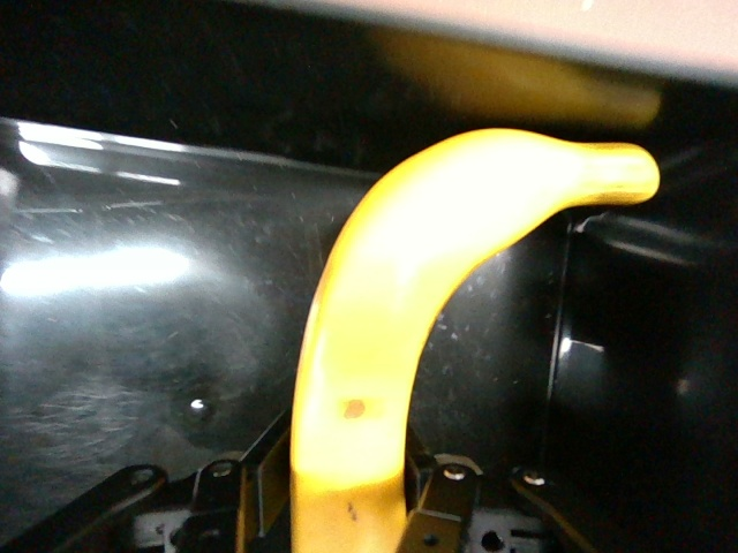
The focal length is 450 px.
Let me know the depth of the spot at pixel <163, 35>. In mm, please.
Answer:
That's 111 mm.
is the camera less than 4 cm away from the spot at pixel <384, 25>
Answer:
No.
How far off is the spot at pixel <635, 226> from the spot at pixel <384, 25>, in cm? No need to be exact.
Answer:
Approximately 12 cm.
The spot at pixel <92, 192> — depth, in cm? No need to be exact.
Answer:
I'd estimate 18 cm.
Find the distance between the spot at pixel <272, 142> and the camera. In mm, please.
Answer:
I'd say 173 mm.
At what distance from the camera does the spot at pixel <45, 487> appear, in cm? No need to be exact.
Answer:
Estimated at 18 cm.
